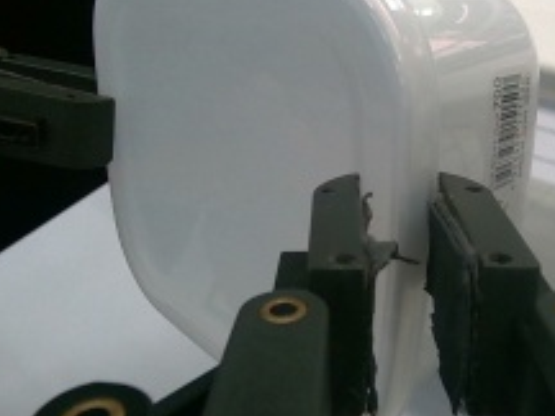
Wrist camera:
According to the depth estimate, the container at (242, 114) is 157 millimetres from the camera.
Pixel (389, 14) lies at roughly 97 millimetres from the camera.
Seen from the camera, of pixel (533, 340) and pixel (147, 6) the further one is pixel (147, 6).
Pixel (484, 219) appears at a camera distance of 83 millimetres.
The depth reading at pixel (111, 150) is 200 millimetres.
